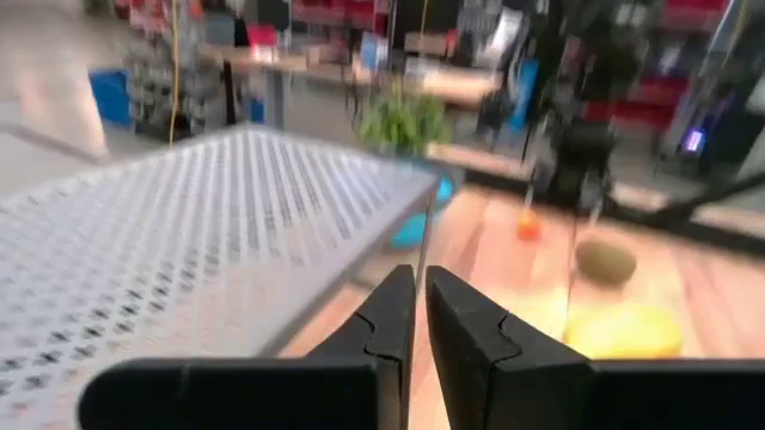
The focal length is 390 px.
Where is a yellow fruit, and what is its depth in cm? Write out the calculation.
Position in the image: (630, 330)
Edge pixels: (565, 331), (680, 331)
Apparent span = 680 - 565 = 115 px
Real span ≈ 11.0 cm
Distance from the camera = focal length × real span / apparent span = 390 × 11.0 / 115 = 37.3 cm
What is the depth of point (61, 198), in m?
0.262
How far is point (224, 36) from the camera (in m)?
2.453
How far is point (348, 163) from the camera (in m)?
0.366
